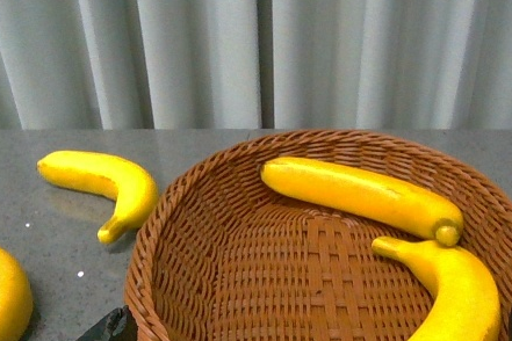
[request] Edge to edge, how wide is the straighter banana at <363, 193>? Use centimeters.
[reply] About 3.8 cm.
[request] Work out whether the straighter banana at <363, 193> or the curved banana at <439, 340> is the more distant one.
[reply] The straighter banana.
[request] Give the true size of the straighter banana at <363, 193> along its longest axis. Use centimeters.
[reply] About 17.5 cm.
